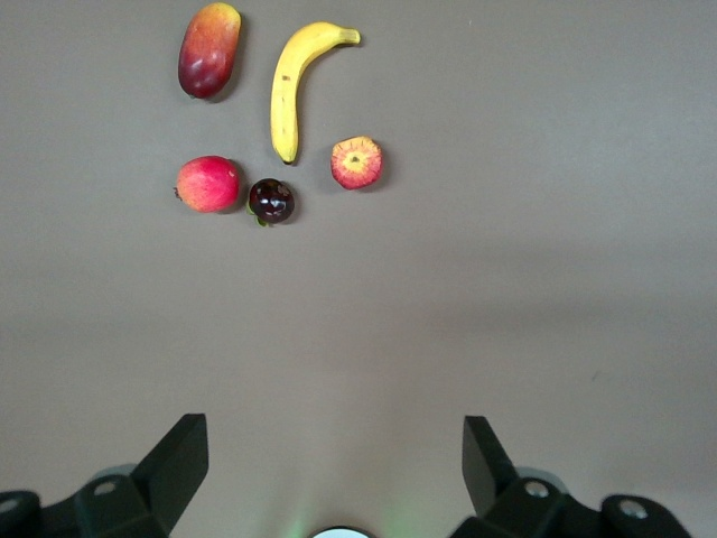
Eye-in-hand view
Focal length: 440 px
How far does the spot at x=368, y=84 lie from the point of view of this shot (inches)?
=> Approx. 23.1 in.
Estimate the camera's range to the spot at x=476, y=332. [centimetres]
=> Approx. 63.9 cm.
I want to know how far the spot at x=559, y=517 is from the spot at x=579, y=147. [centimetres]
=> Approx. 59.4 cm.
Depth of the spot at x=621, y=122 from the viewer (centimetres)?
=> Approx. 57.7 cm.
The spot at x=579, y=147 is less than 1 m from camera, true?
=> Yes.
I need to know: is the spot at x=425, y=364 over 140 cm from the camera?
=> No.
